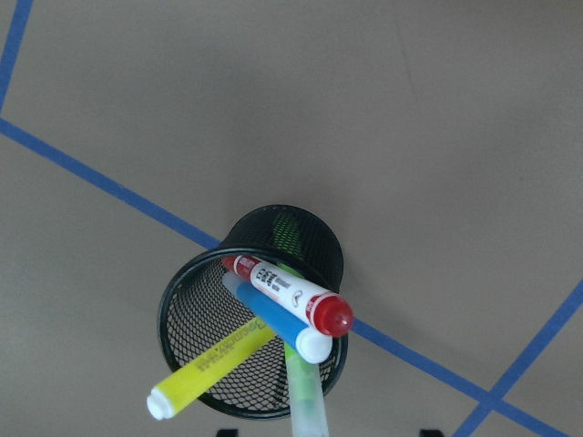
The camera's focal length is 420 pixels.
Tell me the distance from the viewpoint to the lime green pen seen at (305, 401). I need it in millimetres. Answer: It's roughly 181 mm from the lens.
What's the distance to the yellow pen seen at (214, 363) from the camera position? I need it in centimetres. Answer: 20 cm, roughly.
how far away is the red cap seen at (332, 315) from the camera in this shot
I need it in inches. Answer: 6 in from the camera.
